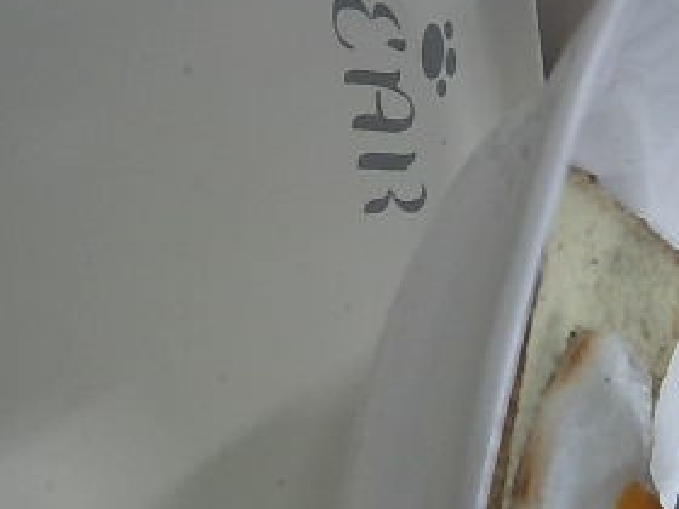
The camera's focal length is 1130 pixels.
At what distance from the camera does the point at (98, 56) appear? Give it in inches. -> 8.0in
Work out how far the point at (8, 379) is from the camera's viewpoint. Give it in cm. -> 19.1cm
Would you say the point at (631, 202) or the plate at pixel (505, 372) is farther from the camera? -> The point at (631, 202)
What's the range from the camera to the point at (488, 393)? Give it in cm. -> 14.9cm
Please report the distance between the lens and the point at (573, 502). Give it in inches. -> 6.0in
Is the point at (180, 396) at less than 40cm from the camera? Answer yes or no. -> Yes
